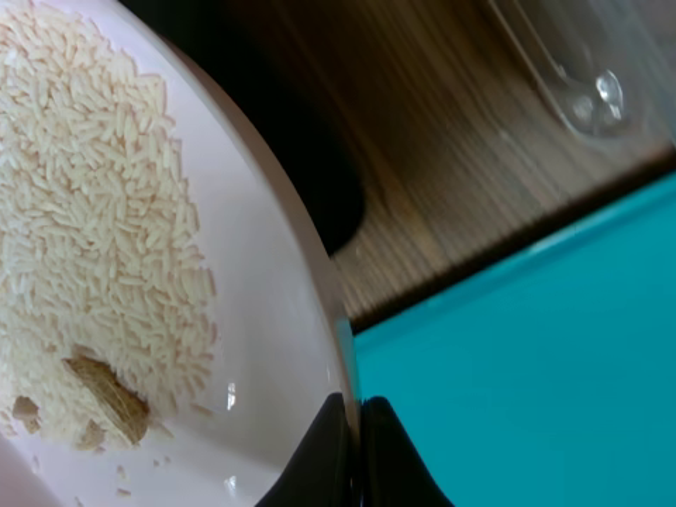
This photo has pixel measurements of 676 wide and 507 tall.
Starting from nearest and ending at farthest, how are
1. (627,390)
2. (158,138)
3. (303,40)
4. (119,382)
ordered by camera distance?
(158,138)
(119,382)
(303,40)
(627,390)

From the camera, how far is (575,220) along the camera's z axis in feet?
0.683

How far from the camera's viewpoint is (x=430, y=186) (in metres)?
0.218

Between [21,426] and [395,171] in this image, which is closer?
[21,426]

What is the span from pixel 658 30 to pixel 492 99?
2.64 inches

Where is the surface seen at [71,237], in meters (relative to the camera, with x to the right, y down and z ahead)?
(-0.066, -0.004, 0.117)

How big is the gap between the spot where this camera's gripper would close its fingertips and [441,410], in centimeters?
18.2

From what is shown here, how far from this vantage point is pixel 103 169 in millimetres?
109

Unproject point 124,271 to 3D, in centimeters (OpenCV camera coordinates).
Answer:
(-5.3, 0.4, 11.7)

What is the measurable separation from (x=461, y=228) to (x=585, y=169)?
61 millimetres

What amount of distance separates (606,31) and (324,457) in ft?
0.643

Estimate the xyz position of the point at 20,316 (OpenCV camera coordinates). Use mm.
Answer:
(-87, 17, 129)

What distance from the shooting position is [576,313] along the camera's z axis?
22.1cm

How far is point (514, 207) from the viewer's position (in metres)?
0.212

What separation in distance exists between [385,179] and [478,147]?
0.046 meters

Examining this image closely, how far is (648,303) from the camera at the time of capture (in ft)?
0.695

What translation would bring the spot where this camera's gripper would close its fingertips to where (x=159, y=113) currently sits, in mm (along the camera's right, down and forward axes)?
(-44, -66, 10)

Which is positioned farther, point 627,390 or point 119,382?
point 627,390

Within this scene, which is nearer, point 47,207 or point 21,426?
point 47,207

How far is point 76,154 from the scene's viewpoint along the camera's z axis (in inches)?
4.32

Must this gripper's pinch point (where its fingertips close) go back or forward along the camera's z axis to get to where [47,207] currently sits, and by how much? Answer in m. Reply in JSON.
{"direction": "forward", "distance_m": 0.020}

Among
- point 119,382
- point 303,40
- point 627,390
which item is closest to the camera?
point 119,382

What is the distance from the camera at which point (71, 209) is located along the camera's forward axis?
4.50 inches

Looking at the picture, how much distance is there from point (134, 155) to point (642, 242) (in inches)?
8.30

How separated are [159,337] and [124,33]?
0.073 m

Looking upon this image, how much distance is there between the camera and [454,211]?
0.219 m

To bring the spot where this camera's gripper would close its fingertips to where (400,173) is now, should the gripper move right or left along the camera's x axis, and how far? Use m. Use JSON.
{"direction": "right", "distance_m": 0.027}
